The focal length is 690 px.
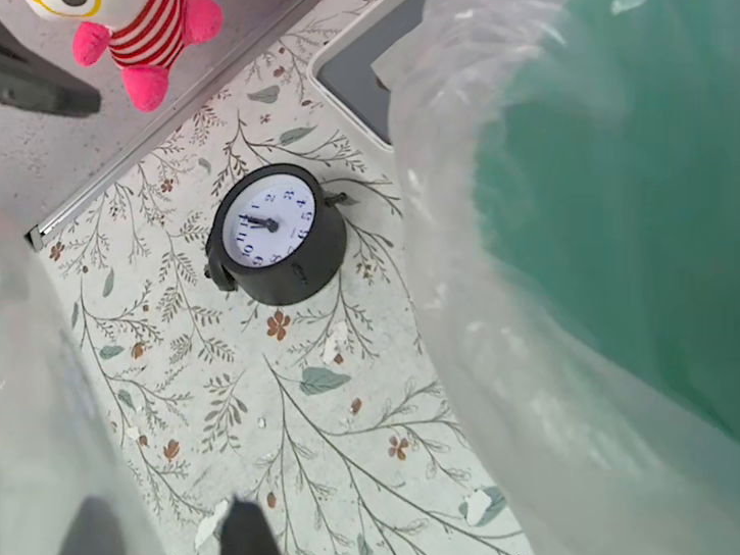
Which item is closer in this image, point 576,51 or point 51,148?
point 576,51

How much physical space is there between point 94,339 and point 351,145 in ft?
0.821

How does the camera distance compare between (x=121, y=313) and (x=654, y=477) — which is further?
(x=121, y=313)

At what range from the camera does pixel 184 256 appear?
0.539 m

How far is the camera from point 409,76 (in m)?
0.174

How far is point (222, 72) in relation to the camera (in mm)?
639

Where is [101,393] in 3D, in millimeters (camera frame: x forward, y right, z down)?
(505, -202, 84)

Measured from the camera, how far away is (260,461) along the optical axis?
0.443m

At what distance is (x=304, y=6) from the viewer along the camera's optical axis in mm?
657

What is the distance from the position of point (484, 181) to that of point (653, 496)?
0.064 meters

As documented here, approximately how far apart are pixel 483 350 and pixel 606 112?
8.1 cm

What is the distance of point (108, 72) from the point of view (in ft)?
2.086

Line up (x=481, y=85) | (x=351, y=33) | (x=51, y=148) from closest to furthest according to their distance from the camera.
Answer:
(x=481, y=85) → (x=351, y=33) → (x=51, y=148)

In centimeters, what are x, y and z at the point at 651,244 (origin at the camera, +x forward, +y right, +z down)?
(22.8, 7.6, -1.1)

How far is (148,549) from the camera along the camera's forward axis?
8.7cm

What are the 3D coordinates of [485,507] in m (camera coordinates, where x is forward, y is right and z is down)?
(0.396, 0.050, 0.104)

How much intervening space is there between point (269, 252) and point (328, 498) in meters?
0.143

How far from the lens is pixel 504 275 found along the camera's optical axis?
0.449 feet

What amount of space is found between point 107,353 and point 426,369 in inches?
9.67

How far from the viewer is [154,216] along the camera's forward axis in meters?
0.572

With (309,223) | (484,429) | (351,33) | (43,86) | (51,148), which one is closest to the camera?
(43,86)

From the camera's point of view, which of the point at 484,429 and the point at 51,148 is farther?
the point at 51,148

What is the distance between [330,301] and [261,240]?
5.9 cm
